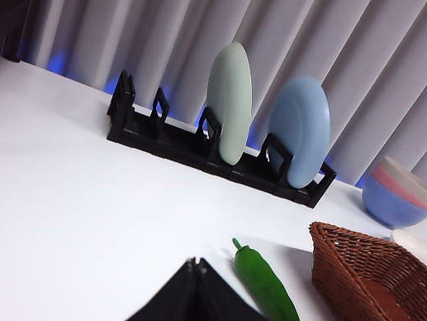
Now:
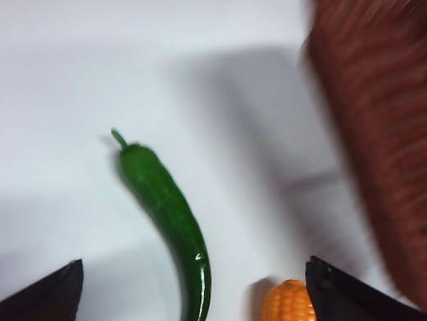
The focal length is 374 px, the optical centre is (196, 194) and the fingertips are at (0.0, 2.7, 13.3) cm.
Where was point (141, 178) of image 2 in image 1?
[250, 266]
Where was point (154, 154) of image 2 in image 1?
[259, 254]
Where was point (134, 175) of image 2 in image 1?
[245, 264]
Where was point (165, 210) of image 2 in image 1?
[267, 287]
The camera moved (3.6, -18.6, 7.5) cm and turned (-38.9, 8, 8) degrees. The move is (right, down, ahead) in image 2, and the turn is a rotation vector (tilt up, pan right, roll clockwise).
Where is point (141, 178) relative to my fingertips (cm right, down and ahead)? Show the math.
Same point in image 1: (250, 266)
Lens distortion: small
Without the rotation = (250, 266) rotated by (38.9, -8, -8) degrees = (189, -9)
Disparity in y = -9 - 178 = -187 px
Pixels from centre = -9 - 194 = -203 px
Depth = (focal length · move down - pixels from centre · move ahead) / disparity = (374 · (-18.6) - (-203) · 7.5) / (-187) = (-6956.4 - (-1522.5)) / (-187) = -5433.9 / (-187) = 29.1 cm
Right of the camera = (x - centre x) · depth / focal length = (141 - 196) · 29.1 / 374 = -4.3 cm
Down from the camera = (y - centre y) · depth / focal length = (178 - 194) · 29.1 / 374 = -1.2 cm
From the fingertips = (right, down, depth) - fingertips = (-4.3, -1.2, 29.1) - (0.0, 2.7, 13.3) = (-4.3, -3.9, 15.8) cm
Would closing now pinch that exact spot? no
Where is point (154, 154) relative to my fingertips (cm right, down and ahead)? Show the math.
Same point in image 1: (259, 254)
Lens distortion: small
Without the rotation = (259, 254) rotated by (38.9, -8, -8) degrees = (198, -26)
Disparity in y = -26 - 154 = -180 px
Pixels from centre = -26 - 194 = -220 px
Depth = (focal length · move down - pixels from centre · move ahead) / disparity = (374 · (-18.6) - (-220) · 7.5) / (-180) = (-6956.4 - (-1650)) / (-180) = -5306.4 / (-180) = 29.5 cm
Right of the camera = (x - centre x) · depth / focal length = (154 - 196) · 29.5 / 374 = -3.3 cm
Down from the camera = (y - centre y) · depth / focal length = (154 - 194) · 29.5 / 374 = -3.2 cm
From the fingertips = (right, down, depth) - fingertips = (-3.3, -3.2, 29.5) - (0.0, 2.7, 13.3) = (-3.3, -5.9, 16.2) cm
Would closing now pinch that exact spot? no
